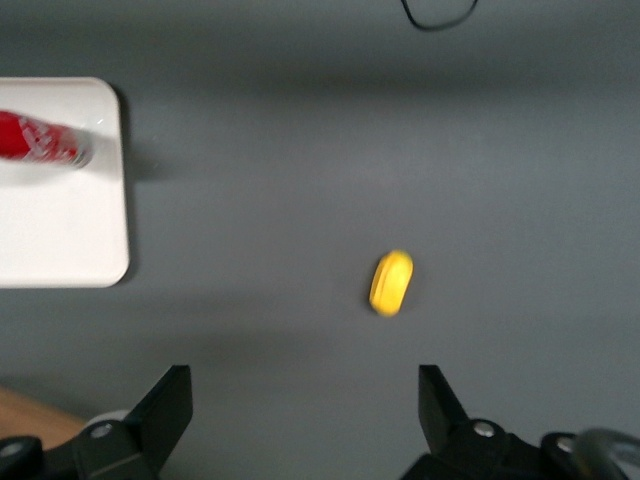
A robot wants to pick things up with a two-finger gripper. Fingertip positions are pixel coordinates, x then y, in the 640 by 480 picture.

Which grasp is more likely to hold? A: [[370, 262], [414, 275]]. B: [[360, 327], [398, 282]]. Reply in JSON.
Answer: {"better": "A", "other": "finger_hits_object"}

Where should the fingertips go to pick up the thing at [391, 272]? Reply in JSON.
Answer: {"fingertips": [[366, 274], [409, 287]]}

